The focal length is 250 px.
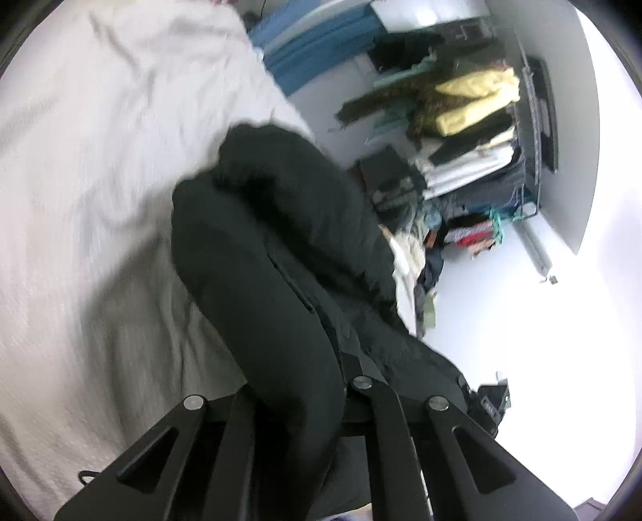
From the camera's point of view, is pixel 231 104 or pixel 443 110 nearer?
pixel 231 104

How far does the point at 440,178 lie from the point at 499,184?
56.3cm

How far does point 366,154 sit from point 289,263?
2367 millimetres

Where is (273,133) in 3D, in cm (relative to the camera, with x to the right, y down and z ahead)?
(-6.1, -19.5, 31.3)

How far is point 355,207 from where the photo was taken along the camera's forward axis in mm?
403

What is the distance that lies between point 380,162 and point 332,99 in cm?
76.5

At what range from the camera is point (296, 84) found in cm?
167.5

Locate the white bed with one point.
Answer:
[88, 168]

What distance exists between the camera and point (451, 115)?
993 millimetres

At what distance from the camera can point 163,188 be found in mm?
233

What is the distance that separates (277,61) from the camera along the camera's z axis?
1.463 meters

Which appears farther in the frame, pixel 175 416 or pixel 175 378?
pixel 175 378

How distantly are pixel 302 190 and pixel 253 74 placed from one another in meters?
0.556

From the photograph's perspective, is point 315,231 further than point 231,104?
No

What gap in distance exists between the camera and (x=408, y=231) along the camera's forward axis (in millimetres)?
2180

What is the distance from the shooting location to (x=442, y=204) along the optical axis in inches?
81.52

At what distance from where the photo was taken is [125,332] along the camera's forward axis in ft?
0.513

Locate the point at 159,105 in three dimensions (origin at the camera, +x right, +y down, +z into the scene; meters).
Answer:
(-0.229, -0.240, 0.247)
